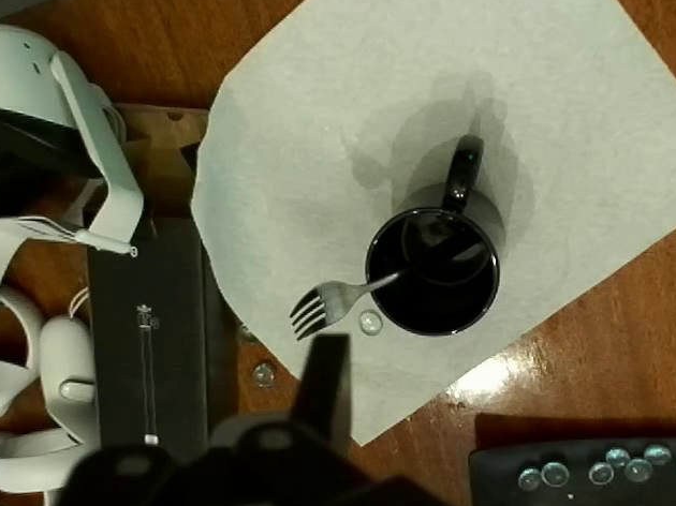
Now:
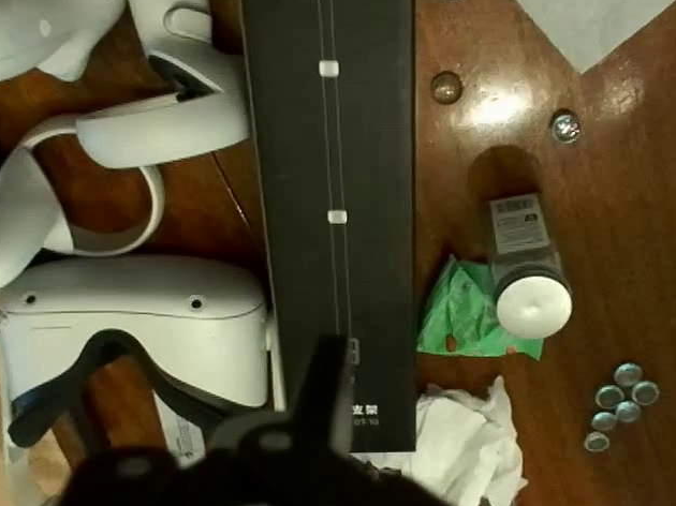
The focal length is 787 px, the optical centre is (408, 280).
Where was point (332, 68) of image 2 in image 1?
[154, 439]
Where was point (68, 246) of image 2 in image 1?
out of view
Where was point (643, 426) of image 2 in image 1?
out of view
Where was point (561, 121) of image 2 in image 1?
hidden
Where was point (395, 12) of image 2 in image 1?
[196, 410]
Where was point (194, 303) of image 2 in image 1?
out of view
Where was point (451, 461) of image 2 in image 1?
out of view
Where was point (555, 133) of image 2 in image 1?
hidden
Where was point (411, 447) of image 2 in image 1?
out of view
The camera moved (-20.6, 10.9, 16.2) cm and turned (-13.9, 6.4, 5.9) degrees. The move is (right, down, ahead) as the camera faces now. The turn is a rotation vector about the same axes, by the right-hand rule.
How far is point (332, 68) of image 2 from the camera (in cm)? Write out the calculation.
Match in image 1: (154, 439)
Lens distortion: small
Corrected for the turn = (154, 439) rotated by (13.9, -6.4, -5.9) degrees = (69, 279)
Shift in x = 69 - 332 = -263 px
Pixels from centre = 69 - 408 = -339 px
Depth = (focal length × move right - pixels from centre × move ahead) / shift = (787 × (-20.6) - (-339) × 16.2) / (-263) = (-16212.2 - (-5491.8)) / (-263) = -10720.4 / (-263) = 40.8 cm
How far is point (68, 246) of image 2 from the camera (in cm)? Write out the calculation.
Match in image 1: out of view, so can't triangulate
Estimated depth ≈ 47.7 cm
